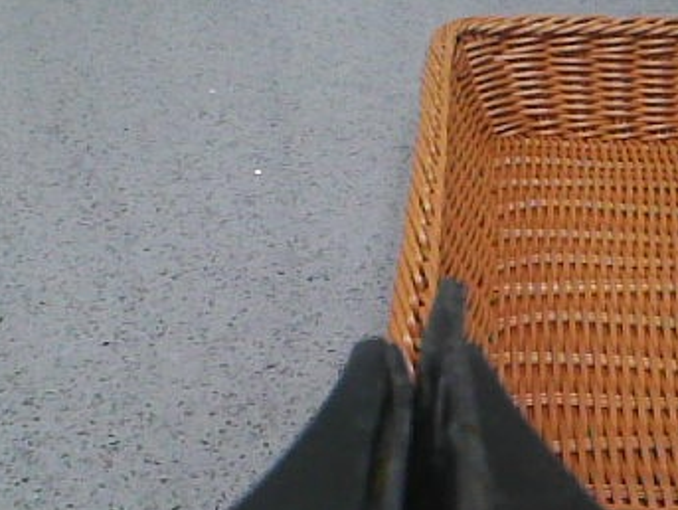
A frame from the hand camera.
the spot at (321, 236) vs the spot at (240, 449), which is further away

The spot at (321, 236).

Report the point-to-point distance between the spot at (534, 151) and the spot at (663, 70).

81 mm.

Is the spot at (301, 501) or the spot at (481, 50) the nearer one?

The spot at (301, 501).

